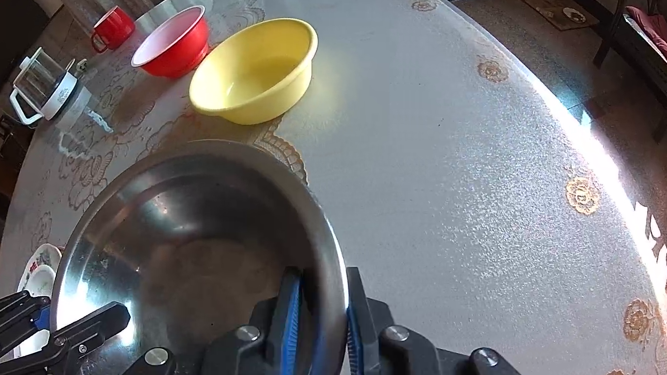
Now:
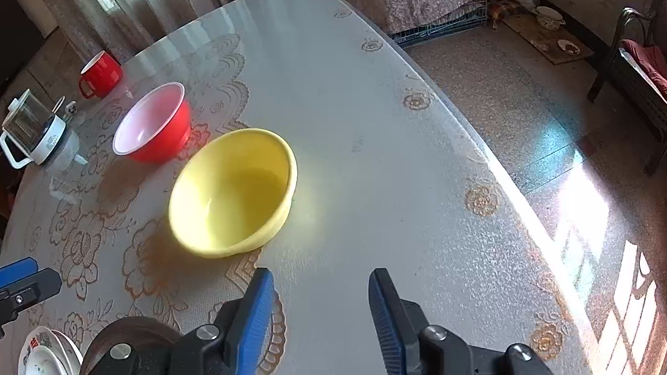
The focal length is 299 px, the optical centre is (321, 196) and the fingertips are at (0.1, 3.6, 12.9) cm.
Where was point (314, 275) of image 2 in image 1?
[335, 136]
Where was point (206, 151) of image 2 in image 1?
[228, 42]
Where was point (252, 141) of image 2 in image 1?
[274, 31]
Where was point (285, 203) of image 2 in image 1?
[308, 60]
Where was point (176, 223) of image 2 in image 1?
[196, 98]
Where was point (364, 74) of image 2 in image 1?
out of view
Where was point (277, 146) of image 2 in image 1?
[297, 27]
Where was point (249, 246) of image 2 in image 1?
[270, 104]
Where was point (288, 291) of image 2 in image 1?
[309, 150]
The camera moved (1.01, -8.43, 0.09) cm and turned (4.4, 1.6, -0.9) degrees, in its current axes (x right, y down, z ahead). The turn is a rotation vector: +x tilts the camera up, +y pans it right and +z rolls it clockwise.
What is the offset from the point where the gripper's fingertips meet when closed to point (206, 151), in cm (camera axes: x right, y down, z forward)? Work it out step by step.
Match in image 1: (228, 42)
Lens distortion: too large to triangulate
Depth by eye: about 24.8 cm
Right of the camera: about -10.2 cm
Down from the camera: about -3.9 cm
From the fingertips = (right, down, depth) - fingertips = (-10.2, -3.9, 24.8) - (0.1, 3.6, 12.9) = (-10.3, -7.5, 11.9) cm
Is that point where the fingertips would close? no
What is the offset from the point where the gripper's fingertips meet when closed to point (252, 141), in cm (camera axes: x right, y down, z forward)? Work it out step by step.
Match in image 1: (274, 31)
Lens distortion: too large to triangulate
Depth by eye: about 24.4 cm
Right of the camera: about -5.8 cm
Down from the camera: about -4.6 cm
From the fingertips = (right, down, depth) - fingertips = (-5.8, -4.6, 24.4) - (0.1, 3.6, 12.9) = (-5.9, -8.2, 11.5) cm
Is that point where the fingertips would close? no
